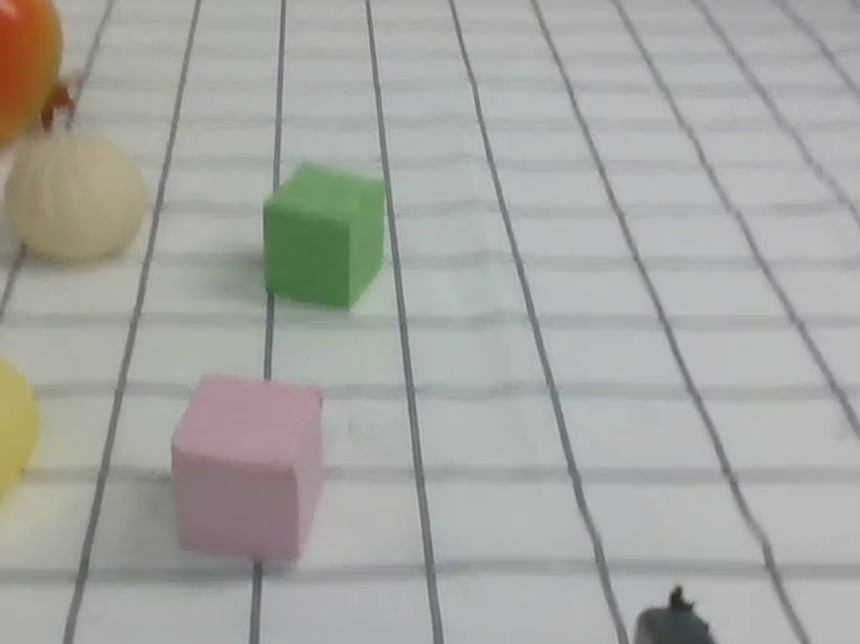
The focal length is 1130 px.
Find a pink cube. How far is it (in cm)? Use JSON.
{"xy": [247, 439], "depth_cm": 30.0}
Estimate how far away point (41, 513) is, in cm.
32.8
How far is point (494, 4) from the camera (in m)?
0.641
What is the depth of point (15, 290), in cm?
41.5
